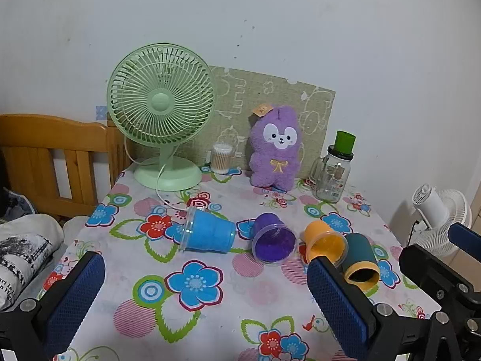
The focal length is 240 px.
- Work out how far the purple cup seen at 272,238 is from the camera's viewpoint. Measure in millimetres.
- around 414 mm
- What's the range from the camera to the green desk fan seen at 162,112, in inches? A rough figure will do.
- around 18 in
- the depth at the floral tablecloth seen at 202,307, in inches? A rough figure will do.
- around 12 in
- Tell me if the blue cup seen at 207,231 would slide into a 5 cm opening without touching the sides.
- no
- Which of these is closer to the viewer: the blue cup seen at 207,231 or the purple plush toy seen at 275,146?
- the blue cup
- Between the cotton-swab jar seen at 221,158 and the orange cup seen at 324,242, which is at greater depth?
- the cotton-swab jar
